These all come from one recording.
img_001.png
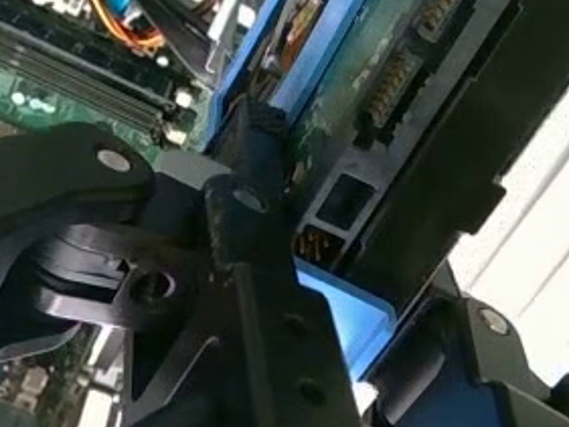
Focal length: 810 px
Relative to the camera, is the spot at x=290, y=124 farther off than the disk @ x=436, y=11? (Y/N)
Y

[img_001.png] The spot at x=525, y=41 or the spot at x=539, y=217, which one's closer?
the spot at x=525, y=41

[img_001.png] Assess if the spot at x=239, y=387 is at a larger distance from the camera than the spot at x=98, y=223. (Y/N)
N

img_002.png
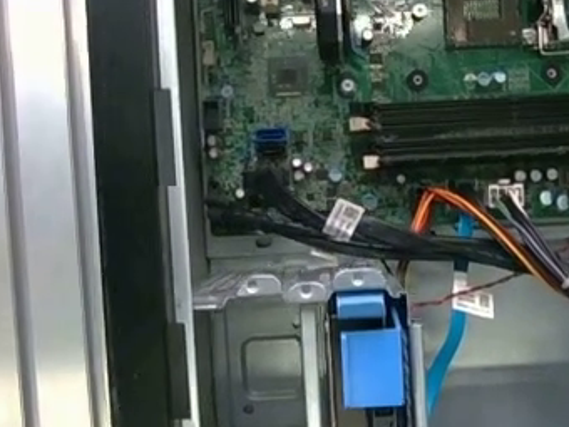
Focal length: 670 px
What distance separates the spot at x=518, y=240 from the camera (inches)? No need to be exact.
The depth is 12 inches.

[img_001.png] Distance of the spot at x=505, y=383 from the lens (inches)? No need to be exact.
The spot at x=505, y=383 sits about 5 inches away.

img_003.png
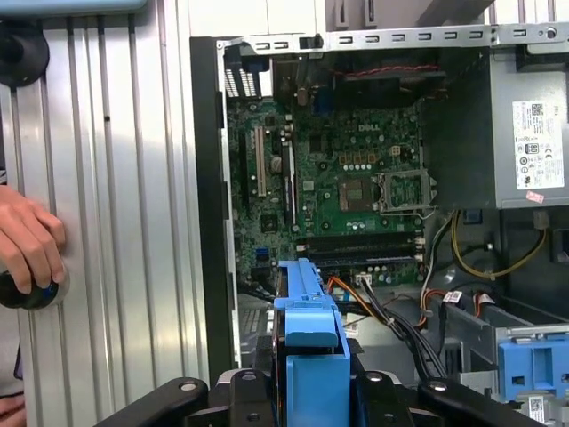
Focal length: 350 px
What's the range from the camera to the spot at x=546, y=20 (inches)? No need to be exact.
It's 18 inches away.

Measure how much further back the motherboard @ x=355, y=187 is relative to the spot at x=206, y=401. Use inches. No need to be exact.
About 13 inches.

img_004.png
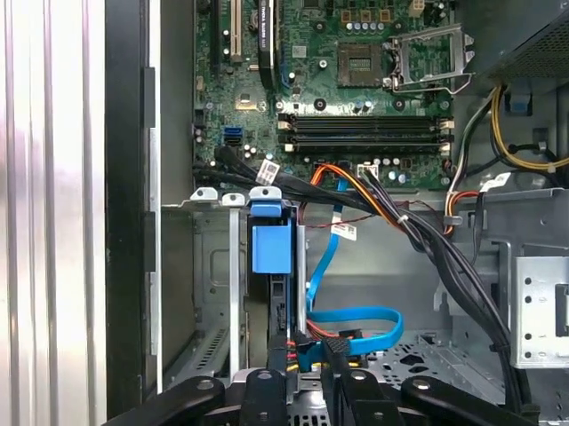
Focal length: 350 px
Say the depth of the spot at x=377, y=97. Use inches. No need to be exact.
Looks like 13 inches.

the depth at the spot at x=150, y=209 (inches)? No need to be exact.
I'd estimate 7 inches.

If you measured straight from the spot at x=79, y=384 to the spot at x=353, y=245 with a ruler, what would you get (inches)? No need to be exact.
Roughly 12 inches.

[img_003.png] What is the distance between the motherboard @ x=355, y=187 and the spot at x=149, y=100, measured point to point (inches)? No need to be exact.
roughly 11 inches

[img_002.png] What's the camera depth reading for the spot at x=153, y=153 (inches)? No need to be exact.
Roughly 8 inches.

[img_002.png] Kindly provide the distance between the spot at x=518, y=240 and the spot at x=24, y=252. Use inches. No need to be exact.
I get 11 inches.

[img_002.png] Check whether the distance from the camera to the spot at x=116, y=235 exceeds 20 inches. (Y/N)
N

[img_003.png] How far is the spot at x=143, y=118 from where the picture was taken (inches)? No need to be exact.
The camera is 18 inches from the spot at x=143, y=118.

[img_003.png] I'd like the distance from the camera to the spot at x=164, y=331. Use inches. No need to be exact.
It's about 18 inches away.

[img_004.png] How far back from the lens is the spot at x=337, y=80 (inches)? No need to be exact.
Estimated at 13 inches.

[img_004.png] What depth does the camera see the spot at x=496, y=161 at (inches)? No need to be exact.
Roughly 13 inches from the viewpoint.

